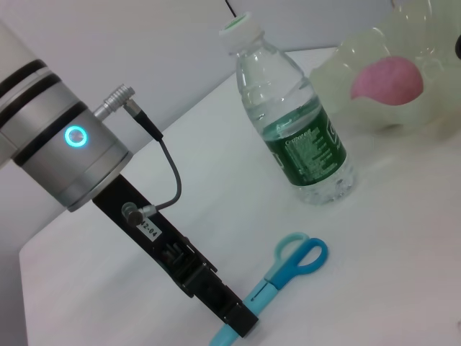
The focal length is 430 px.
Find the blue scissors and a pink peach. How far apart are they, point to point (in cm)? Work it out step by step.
Blue scissors: pixel (288, 267), depth ≈ 35.6 cm
Pink peach: pixel (385, 78), depth ≈ 41.8 cm
Difference across the image ≈ 19.5 cm
Depth difference = 41.8 - 35.6 = 6.2 cm
Total distance = sqrt(difference across the image^2 + depth difference^2) = sqrt(19.5^2 + 6.2^2) = 20.5 cm
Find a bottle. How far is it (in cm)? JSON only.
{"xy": [302, 138], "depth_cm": 36.4}
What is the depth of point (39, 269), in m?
0.66
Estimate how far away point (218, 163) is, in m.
0.61
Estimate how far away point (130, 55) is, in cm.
83.2
